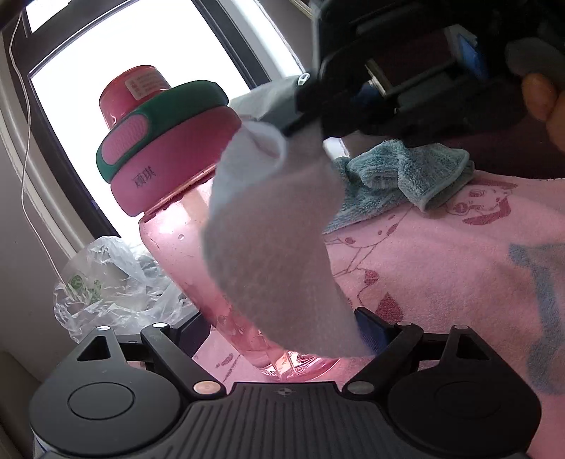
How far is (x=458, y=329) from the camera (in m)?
0.08

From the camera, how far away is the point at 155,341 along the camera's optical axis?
0.08 metres

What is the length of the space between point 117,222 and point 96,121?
0.30 metres

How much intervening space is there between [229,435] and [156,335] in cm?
5.7

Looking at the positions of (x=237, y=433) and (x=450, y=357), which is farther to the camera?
(x=450, y=357)

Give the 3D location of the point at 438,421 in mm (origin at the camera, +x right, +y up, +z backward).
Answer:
(32, -38, -39)

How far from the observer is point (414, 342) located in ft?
0.26

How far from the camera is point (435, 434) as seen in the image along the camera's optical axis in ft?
0.12

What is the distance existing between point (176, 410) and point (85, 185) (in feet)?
2.49

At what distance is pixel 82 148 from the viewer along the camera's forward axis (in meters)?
0.53

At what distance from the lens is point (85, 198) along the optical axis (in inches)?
21.63

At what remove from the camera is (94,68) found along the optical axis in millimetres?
474

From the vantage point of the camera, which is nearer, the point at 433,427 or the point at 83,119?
the point at 433,427

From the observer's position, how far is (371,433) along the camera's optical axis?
0.04 meters

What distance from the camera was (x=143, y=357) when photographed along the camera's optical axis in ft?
0.26

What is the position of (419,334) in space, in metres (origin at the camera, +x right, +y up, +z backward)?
(0.050, -0.034, -0.085)

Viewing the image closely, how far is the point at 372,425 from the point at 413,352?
1.66 inches

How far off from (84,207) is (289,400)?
29.71 inches

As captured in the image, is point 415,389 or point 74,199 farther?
point 74,199

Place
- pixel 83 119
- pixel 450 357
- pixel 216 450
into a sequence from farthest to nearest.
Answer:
1. pixel 83 119
2. pixel 450 357
3. pixel 216 450

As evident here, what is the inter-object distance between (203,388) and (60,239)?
64.5 centimetres

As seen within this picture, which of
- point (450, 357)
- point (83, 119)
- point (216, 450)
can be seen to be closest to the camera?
point (216, 450)

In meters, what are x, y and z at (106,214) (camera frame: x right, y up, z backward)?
(-0.496, 0.080, -0.596)
